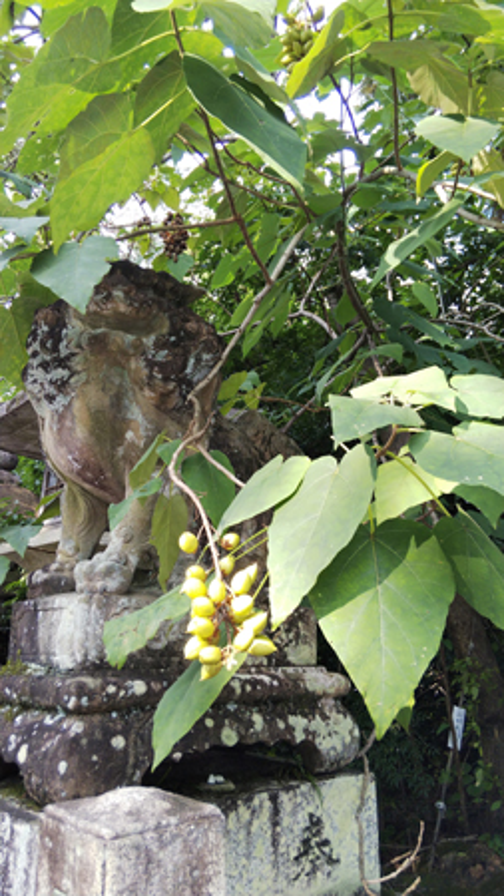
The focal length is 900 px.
object length the large green leaf at x=385, y=612: 18.2 centimetres.
viewer distance to the large green leaf at x=385, y=612: 75.4 centimetres.
